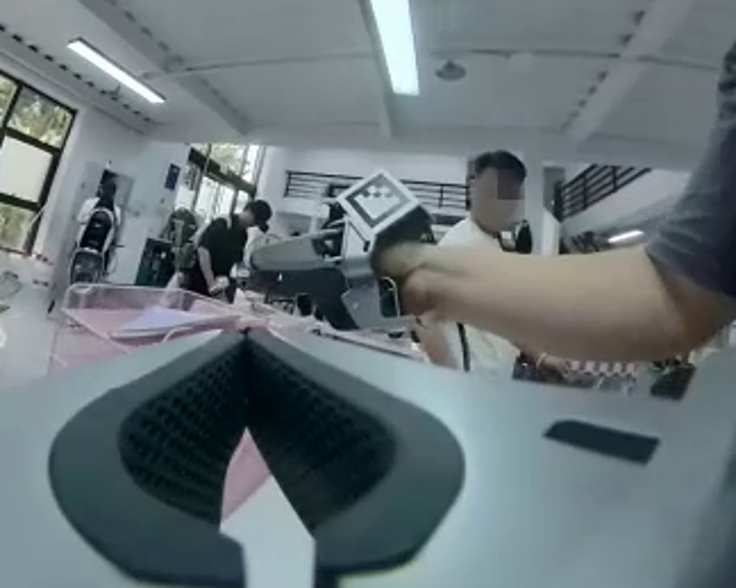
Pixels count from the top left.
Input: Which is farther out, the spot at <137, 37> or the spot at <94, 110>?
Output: the spot at <94, 110>
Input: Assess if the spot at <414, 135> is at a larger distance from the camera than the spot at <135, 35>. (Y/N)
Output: Y
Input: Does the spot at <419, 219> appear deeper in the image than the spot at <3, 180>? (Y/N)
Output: N
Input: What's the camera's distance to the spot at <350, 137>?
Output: 3.81 metres
